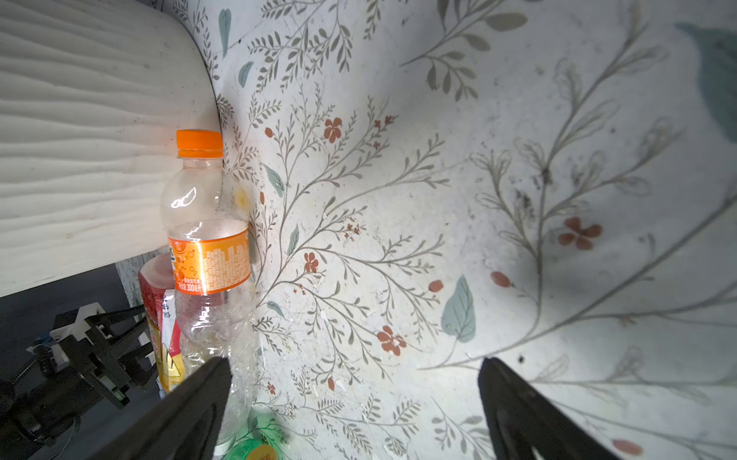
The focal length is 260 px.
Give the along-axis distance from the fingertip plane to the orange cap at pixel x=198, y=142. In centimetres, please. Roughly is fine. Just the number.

13

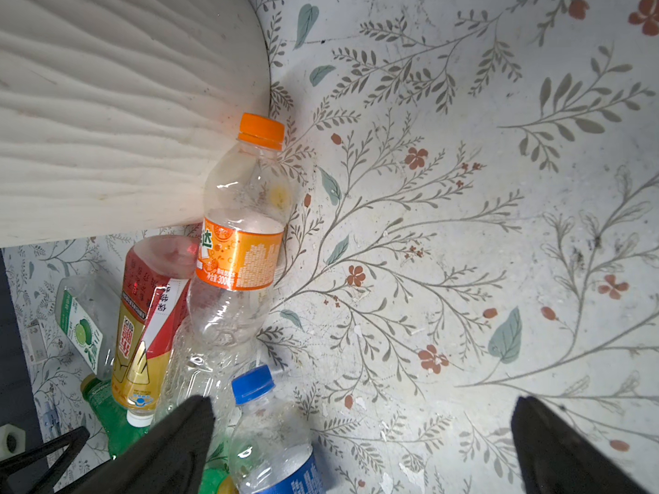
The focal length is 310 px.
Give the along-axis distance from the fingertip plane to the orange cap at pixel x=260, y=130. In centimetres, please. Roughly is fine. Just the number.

16

